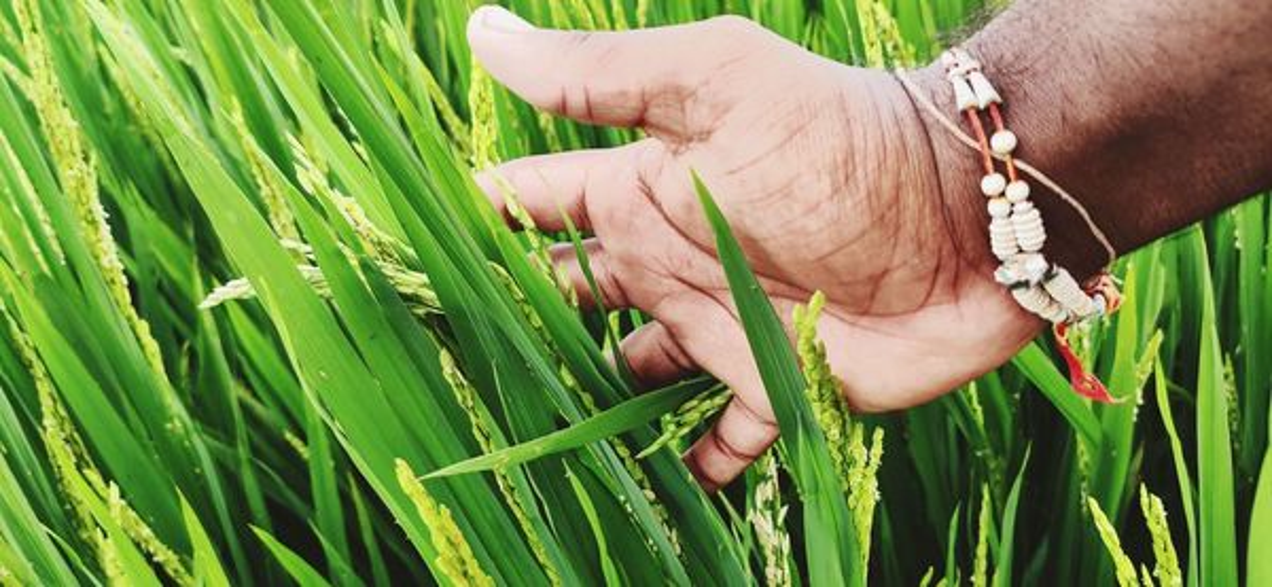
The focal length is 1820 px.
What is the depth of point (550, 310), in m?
0.390
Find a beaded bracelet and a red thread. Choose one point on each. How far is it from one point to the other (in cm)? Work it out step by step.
Beaded bracelet: pixel (1025, 219), depth ≈ 44.7 cm
Red thread: pixel (1078, 371), depth ≈ 43.5 cm
Offset in the image plane ≈ 3.8 cm
Depth offset = 44.7 − 43.5 = 1.2 cm
Distance = √(offset in the image plane² + depth offset²) = √(3.8² + 1.2²) = 4.0 cm
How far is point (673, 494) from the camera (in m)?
0.392
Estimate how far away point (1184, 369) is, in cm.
49.9
